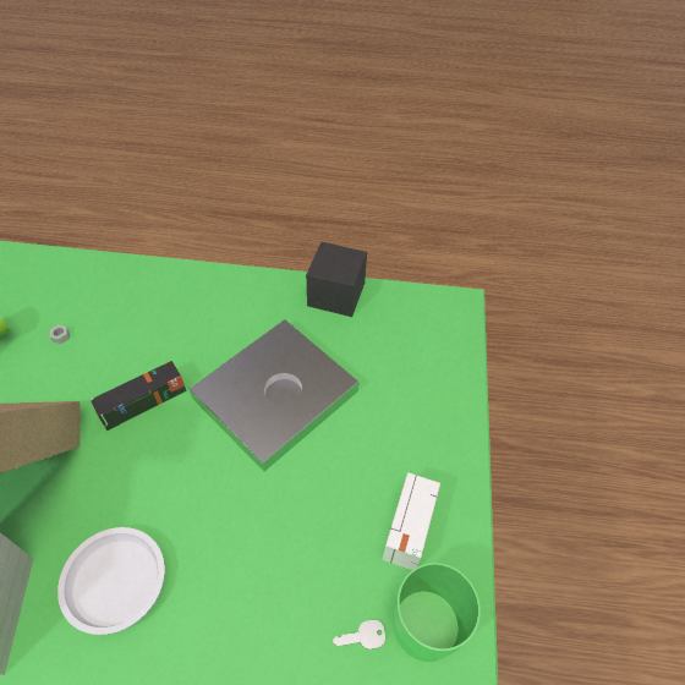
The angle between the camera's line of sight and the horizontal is 54°.
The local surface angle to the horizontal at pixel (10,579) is 90°.
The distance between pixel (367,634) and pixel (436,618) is 5.4 cm.
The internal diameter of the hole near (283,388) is 3.5 cm.
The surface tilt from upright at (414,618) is 90°.
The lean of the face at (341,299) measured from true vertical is 0°.
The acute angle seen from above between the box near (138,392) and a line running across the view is 34°.
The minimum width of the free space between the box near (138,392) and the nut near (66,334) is 9.7 cm.
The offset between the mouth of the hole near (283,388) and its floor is 1.1 cm.
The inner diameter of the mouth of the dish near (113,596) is 6.9 cm.
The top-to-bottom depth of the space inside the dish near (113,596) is 1.0 cm.
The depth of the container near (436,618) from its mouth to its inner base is 6.0 cm.
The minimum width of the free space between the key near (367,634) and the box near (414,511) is 4.5 cm.
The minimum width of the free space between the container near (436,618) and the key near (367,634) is 0.7 cm.
